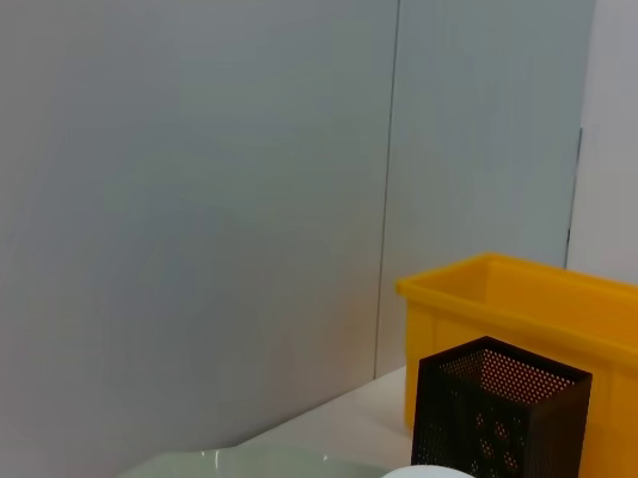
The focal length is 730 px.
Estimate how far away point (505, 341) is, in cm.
49.6
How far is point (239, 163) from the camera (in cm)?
50.8
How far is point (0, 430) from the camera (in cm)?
41.5
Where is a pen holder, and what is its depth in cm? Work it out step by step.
Pixel: (495, 412)
Edge pixels: (416, 401), (587, 416)
Span in pixels = sqrt((587 - 416)^2 + (416 - 401)^2) = 172 px
Real span ≈ 9.6 cm
Distance from the camera = focal length * real span / span in pixels = 730 * 9.6 / 172 = 40.7 cm
